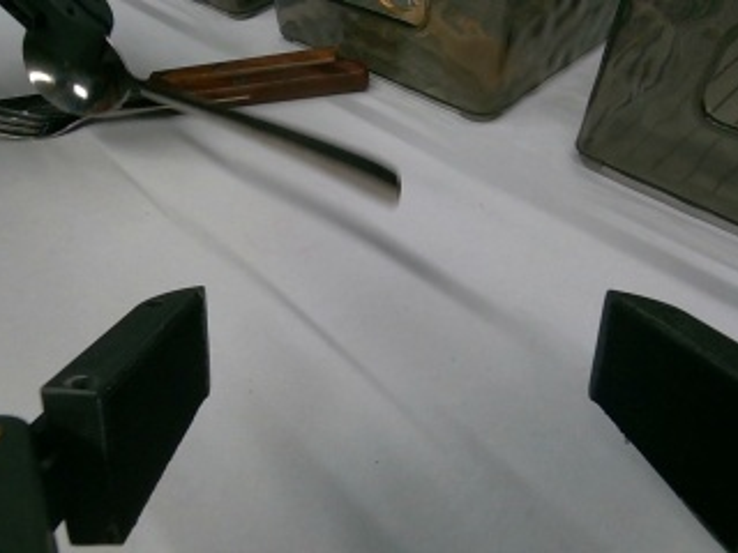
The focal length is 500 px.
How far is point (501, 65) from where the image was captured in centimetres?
20.2

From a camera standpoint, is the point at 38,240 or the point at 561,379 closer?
the point at 561,379

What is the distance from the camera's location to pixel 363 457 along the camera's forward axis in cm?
12.8

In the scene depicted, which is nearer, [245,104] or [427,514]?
[427,514]

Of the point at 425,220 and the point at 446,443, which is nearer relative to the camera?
the point at 446,443

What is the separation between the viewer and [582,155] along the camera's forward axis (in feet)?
0.646

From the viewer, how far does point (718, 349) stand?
2.90 inches

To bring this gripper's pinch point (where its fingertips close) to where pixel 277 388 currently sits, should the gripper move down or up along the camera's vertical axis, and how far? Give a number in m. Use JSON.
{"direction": "down", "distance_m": 0.025}

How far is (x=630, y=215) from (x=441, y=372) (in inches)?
3.67

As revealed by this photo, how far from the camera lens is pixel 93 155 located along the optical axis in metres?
0.224

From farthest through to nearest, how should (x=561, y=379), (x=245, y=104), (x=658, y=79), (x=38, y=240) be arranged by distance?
(x=245, y=104)
(x=38, y=240)
(x=658, y=79)
(x=561, y=379)

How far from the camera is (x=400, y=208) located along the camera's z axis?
0.187 meters

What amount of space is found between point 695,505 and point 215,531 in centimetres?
9.9

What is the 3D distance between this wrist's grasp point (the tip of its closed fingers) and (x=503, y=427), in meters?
0.048

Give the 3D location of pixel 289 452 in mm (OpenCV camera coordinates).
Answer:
(-21, 46, 130)

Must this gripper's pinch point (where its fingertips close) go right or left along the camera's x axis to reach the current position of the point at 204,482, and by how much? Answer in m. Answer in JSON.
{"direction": "left", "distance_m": 0.046}

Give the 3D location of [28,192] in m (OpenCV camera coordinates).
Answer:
(-0.147, -0.036, 0.210)

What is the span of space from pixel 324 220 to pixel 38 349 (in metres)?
0.104

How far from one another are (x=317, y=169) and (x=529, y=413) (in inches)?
4.94

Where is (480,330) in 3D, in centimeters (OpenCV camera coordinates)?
(3.3, 1.6, 15.1)

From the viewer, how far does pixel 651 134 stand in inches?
6.71

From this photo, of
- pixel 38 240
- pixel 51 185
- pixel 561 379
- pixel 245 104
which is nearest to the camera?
pixel 561 379

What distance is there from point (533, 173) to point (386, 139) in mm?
63

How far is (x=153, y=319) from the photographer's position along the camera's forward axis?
7.8cm

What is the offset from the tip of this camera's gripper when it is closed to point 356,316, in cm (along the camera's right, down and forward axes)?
(-0.9, 0.6, 4.4)

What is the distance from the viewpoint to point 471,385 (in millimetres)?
139

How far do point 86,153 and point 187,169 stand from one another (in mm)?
56
